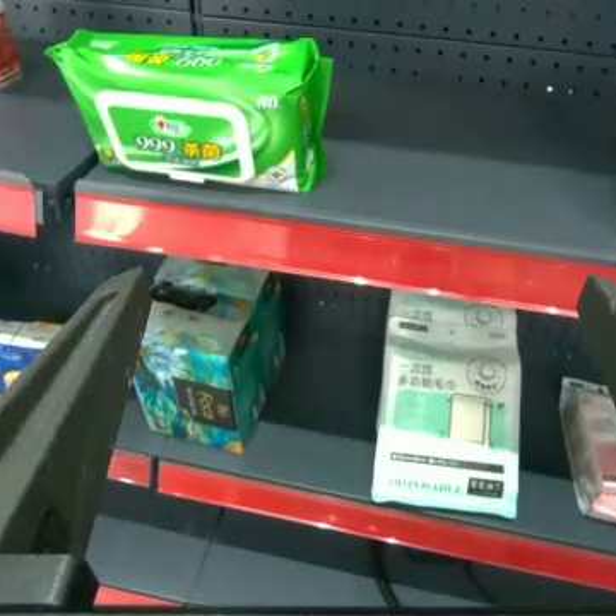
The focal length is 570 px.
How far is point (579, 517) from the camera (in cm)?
66.9
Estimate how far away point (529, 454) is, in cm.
73.2
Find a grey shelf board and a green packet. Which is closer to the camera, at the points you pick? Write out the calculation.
Grey shelf board: at (5, 136), depth ≈ 47.2 cm
Green packet: at (202, 108), depth ≈ 37.9 cm
Depths: 37.9 < 47.2
Closer to the camera: green packet
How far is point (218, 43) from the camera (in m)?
0.409
